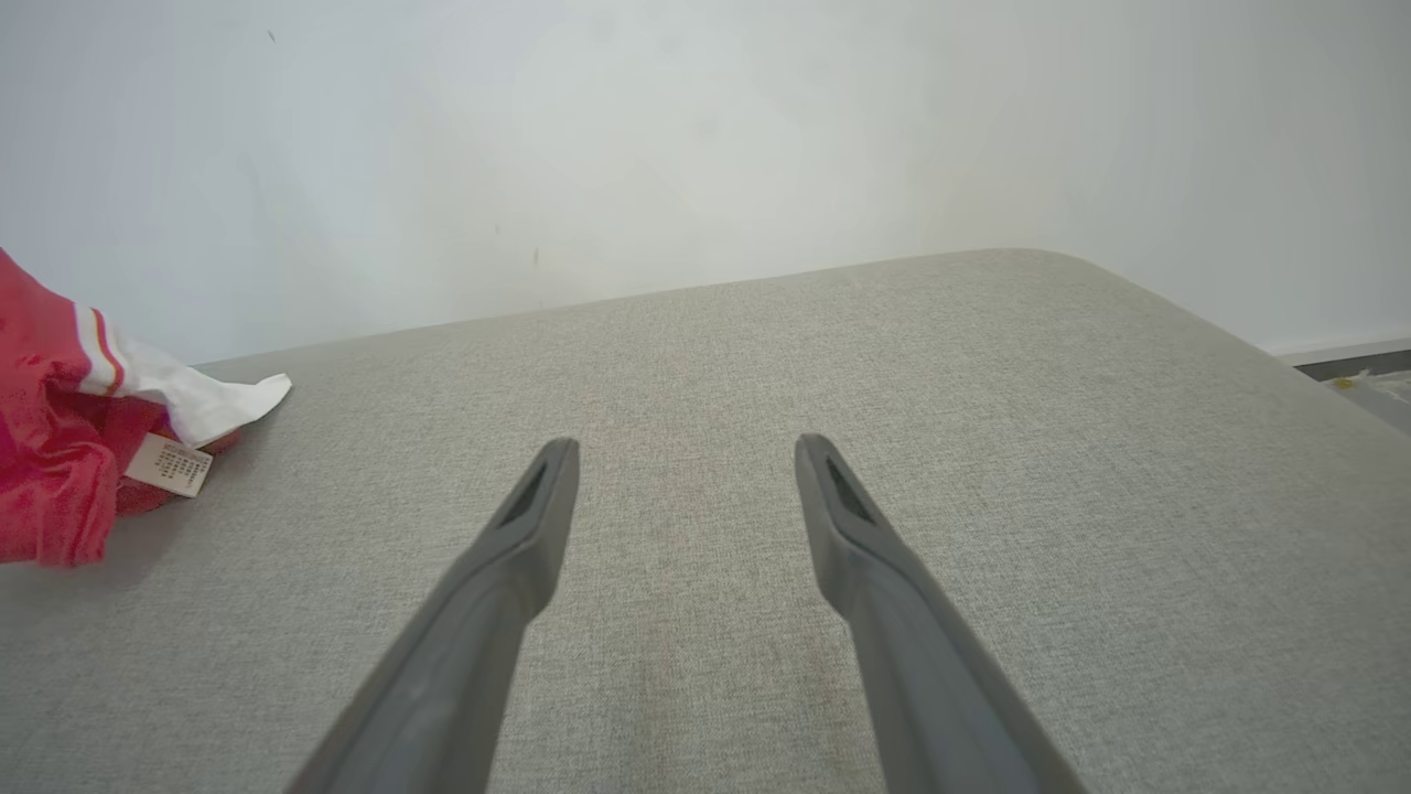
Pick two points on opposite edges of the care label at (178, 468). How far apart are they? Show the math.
Real span ≈ 3.4 cm
Opposite edges: (136, 453), (205, 479)
Apparent span = √((205 − 136)² + (479 − 453)²) = 74 px
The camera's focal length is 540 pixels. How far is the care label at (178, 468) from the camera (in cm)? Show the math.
Distance = focal length × real span / apparent span = 540 × 3.4 / 74 = 24.8 cm
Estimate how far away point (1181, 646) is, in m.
0.164
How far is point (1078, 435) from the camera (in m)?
0.242
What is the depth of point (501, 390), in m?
0.323
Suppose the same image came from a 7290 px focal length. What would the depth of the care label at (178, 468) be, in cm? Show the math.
Distance = focal length × real span / apparent span = 7290 × 3.4 / 74 = 334.9 cm
